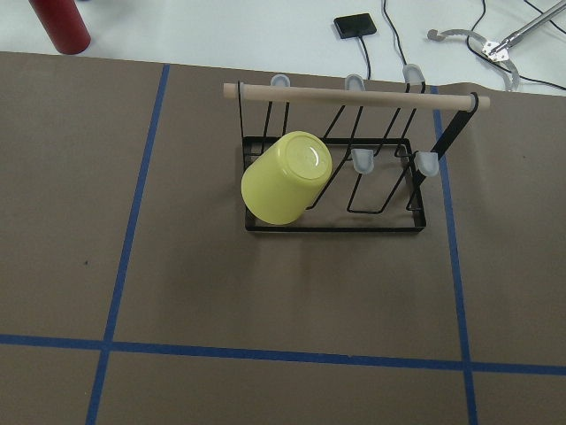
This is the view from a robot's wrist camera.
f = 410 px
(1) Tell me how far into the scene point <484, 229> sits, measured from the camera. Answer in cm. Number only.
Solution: 53.2
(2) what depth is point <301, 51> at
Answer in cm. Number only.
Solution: 76.8
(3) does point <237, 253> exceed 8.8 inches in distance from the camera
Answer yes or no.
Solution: Yes.
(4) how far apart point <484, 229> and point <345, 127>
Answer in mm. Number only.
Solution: 229
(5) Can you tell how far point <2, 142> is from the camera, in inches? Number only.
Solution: 21.3
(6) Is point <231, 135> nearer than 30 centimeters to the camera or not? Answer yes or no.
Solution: No.
